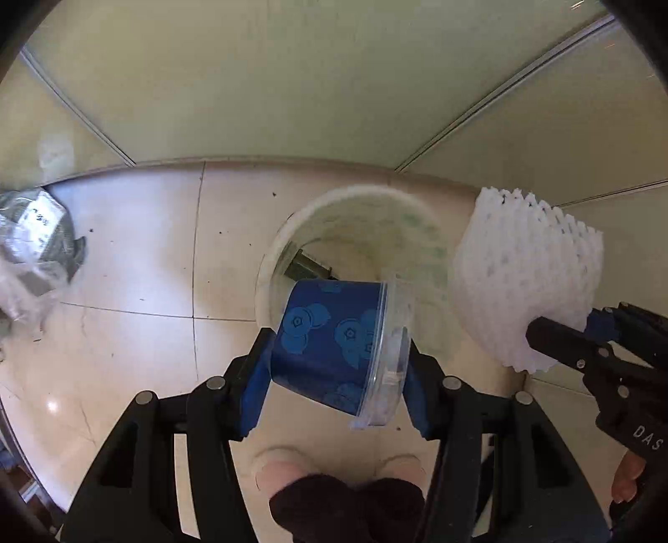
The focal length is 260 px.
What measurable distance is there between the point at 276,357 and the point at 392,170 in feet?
0.927

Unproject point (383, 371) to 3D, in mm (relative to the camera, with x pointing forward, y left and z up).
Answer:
(81, -16, -34)

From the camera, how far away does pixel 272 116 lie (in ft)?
0.612

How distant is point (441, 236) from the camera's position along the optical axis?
0.217 m

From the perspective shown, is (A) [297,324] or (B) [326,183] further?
(B) [326,183]

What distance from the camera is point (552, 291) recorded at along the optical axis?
8.5 cm

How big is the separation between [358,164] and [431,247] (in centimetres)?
13.7

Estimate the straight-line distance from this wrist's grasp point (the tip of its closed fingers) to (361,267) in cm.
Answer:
21.2

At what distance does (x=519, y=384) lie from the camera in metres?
0.456

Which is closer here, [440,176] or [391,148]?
[391,148]

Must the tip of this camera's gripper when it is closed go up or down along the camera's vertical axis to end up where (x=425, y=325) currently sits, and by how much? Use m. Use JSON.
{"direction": "down", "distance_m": 0.024}

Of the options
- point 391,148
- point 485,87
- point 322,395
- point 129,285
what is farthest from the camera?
point 129,285

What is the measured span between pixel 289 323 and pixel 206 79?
17.1 cm

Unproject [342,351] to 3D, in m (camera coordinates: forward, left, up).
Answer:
(0.088, -0.003, -0.029)

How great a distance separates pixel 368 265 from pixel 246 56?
276 millimetres

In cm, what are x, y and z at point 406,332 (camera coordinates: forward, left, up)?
(8.7, -2.5, -2.2)

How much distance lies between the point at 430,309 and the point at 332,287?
18.5 cm

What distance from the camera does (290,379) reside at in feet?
0.315

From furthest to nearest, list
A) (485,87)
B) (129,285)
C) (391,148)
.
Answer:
(129,285) → (391,148) → (485,87)

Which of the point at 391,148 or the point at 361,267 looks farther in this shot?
the point at 361,267

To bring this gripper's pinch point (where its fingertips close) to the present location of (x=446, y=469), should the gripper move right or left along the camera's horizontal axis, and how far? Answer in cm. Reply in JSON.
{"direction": "right", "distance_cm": 2.4}

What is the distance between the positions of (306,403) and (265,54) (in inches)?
15.58

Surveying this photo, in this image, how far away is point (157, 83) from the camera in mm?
113

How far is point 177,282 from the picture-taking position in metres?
0.296

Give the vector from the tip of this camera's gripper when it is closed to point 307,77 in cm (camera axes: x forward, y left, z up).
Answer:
(0.8, 1.9, 16.5)

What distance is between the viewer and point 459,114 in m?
0.165

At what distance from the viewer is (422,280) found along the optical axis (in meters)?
0.269
